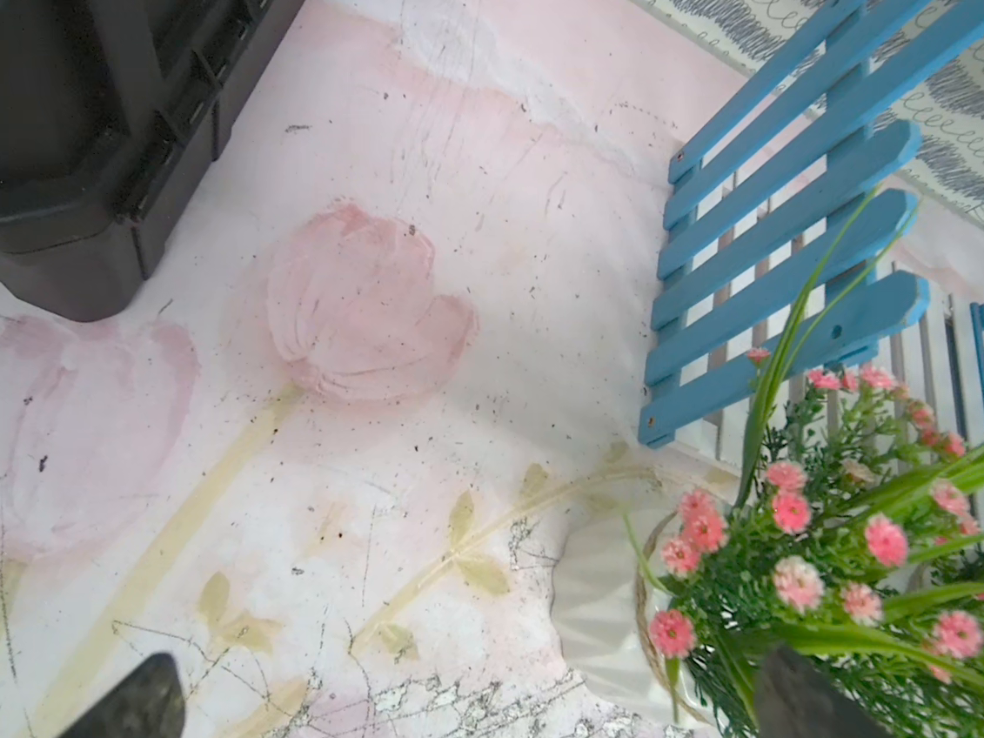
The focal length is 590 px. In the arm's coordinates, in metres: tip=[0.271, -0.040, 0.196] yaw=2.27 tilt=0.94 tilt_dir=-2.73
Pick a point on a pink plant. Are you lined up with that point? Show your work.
Pink plant: pixel (885, 539)
Where the gripper would land if lowered straight down: (318, 648)
Error right in the picture ≈ 0.105 m
Error up in the picture ≈ 0.025 m
Picture right, in the arm's axes = (cos(yaw), sin(yaw)) = (cos(2.27), sin(2.27)) = (-0.644, 0.765)
Picture up, in the arm's axes = (-sin(yaw), cos(yaw)) = (-0.765, -0.644)
Move = error right × picture right + error up × picture up = 0.105 × (-0.644, 0.765) + 0.025 × (-0.765, -0.644) = (-0.087, 0.064) m
Target = tip + move = (0.271, -0.040) + (-0.087, 0.064) = (0.184, 0.024) m
Distance to move = √((-0.087)² + 0.064²) = 0.108 m
Lined up (within 0.02 m)? 0.108 ≥ 0.02, so no
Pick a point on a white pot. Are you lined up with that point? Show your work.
White pot: pixel (606, 604)
Where the gripper would land if lowered straight down: (318, 648)
Error right in the picture ≈ 0.113 m
Error up in the picture ≈ 0.016 m
Picture right, in the arm's axes = (cos(yaw), sin(yaw)) = (cos(2.27), sin(2.27)) = (-0.644, 0.765)
Picture up, in the arm's axes = (-sin(yaw), cos(yaw)) = (-0.765, -0.644)
Move = error right × picture right + error up × picture up = 0.113 × (-0.644, 0.765) + 0.016 × (-0.765, -0.644) = (-0.085, 0.076) m
Target = tip + move = (0.271, -0.040) + (-0.085, 0.076) = (0.186, 0.036) m
Distance to move = √((-0.085)² + 0.076²) = 0.114 m
Lined up (within 0.02 m)? 0.114 ≥ 0.02, so no
